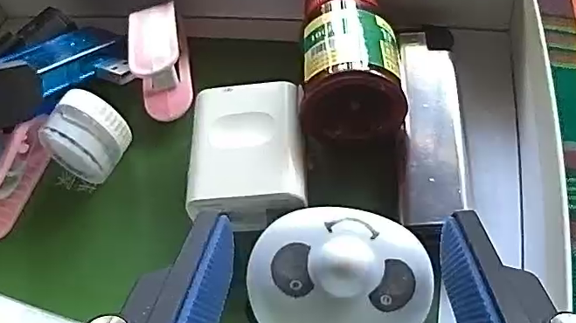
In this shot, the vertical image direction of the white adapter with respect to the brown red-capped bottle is down.
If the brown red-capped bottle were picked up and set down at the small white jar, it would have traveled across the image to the left.
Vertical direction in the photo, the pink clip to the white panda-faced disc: down.
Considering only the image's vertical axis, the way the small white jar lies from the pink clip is down.
